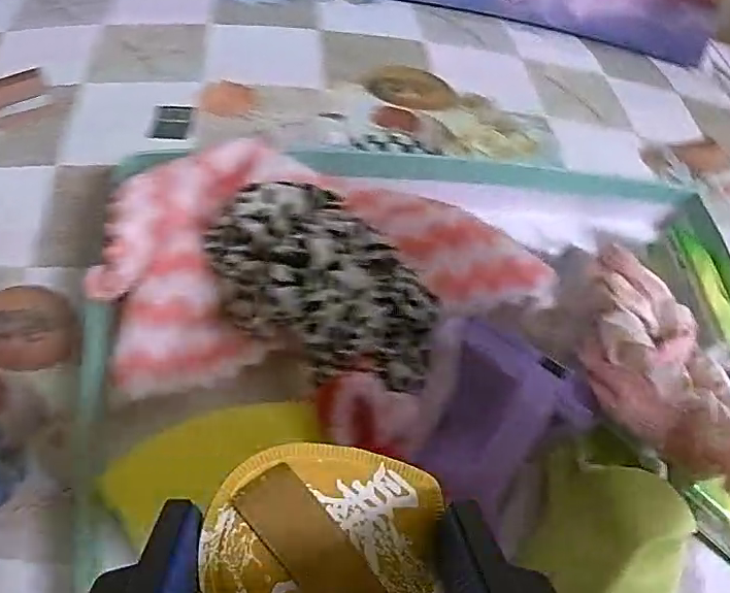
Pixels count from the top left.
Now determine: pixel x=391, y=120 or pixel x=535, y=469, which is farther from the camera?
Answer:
Pixel x=391, y=120.
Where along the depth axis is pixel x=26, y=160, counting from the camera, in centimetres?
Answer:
Roughly 27.3 cm.
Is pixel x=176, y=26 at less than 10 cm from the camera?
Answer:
Nope.
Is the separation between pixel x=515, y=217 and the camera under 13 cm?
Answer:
Nope.
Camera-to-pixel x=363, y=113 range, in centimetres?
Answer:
Roughly 32.9 cm.
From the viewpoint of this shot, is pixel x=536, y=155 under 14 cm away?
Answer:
Nope.
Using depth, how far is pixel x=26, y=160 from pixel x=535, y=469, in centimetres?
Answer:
Roughly 26.9 cm.
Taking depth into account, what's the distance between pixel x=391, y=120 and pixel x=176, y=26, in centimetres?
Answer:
Roughly 14.6 cm.
